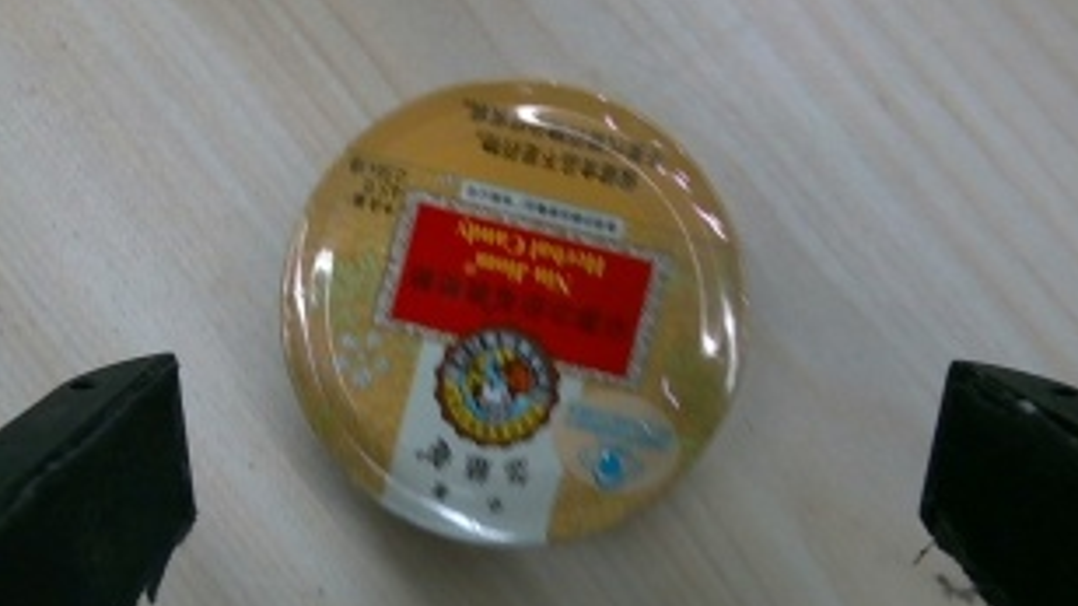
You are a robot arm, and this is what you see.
For a two-finger grasp, how wide is the round tin located at <516, 281>?
a. 11 cm b. 5 cm c. 17 cm d. 7 cm
d.
what is distance of the round tin located at <516, 281> to the camera
a. 77 cm b. 12 cm c. 22 cm d. 41 cm
b.
